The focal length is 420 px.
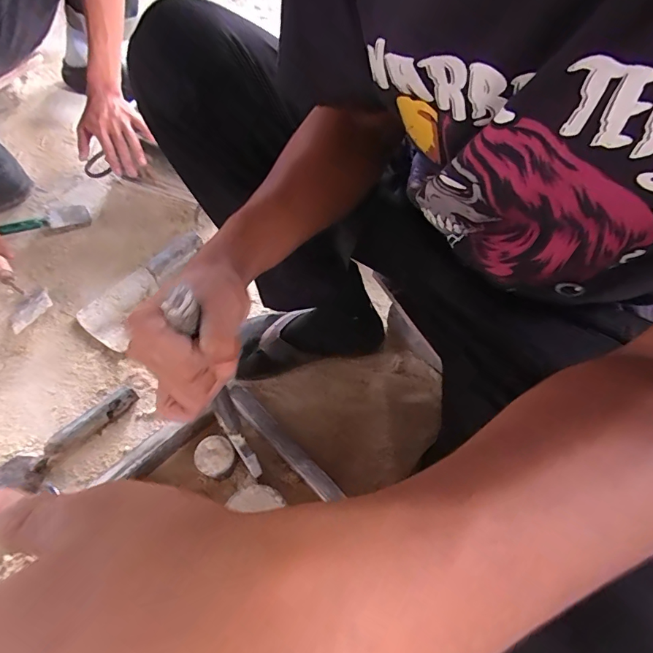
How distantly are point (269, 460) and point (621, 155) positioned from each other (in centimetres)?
45.5

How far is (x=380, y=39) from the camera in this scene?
242 millimetres

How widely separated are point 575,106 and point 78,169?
983mm

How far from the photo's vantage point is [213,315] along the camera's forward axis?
25.8cm

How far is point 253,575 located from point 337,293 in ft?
1.708

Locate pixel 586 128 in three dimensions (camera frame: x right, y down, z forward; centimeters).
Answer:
(11.0, -8.3, 17.8)

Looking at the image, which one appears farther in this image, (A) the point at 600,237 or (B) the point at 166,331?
(B) the point at 166,331

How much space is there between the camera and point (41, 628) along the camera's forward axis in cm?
9.3

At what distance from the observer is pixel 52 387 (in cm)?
63.5

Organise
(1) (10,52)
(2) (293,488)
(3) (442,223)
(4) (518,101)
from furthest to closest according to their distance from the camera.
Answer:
(1) (10,52)
(2) (293,488)
(3) (442,223)
(4) (518,101)

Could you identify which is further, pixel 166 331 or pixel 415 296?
pixel 415 296

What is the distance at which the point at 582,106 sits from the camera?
0.583ft

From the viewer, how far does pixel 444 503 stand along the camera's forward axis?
0.110m

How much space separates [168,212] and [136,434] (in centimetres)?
45.0

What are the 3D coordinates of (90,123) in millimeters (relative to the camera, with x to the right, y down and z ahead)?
(-409, -352, 730)

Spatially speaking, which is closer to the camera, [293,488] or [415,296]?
[293,488]

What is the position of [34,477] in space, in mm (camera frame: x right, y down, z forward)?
(-387, 200, 559)

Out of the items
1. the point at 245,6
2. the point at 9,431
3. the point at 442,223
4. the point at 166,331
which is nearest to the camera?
the point at 166,331

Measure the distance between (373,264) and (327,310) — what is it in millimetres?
120

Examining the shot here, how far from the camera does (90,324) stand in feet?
2.239

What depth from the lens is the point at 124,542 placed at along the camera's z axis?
105 mm

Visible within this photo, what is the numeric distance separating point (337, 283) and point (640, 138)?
44.1 cm

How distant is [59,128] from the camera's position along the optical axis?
96.1 centimetres
